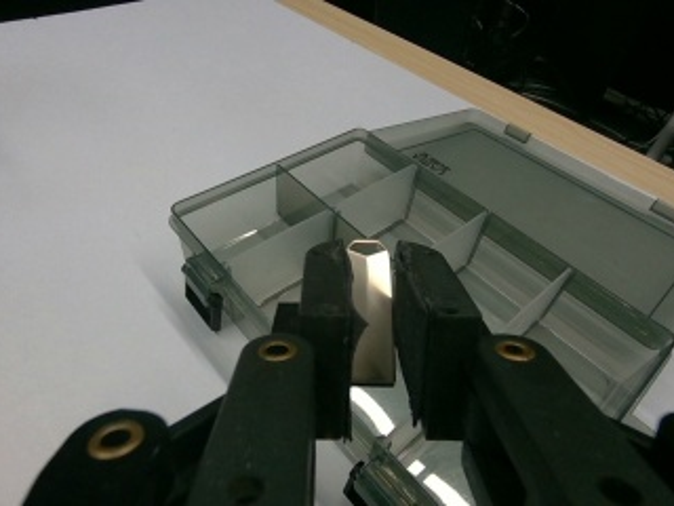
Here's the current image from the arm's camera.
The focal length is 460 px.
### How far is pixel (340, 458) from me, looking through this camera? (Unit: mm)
~184 mm

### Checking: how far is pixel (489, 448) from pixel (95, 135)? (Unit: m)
~0.34 m

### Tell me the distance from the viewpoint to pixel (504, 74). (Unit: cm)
~179 cm

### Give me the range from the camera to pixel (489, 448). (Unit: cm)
~7 cm

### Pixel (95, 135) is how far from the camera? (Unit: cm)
~32 cm

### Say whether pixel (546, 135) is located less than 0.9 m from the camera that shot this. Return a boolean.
True

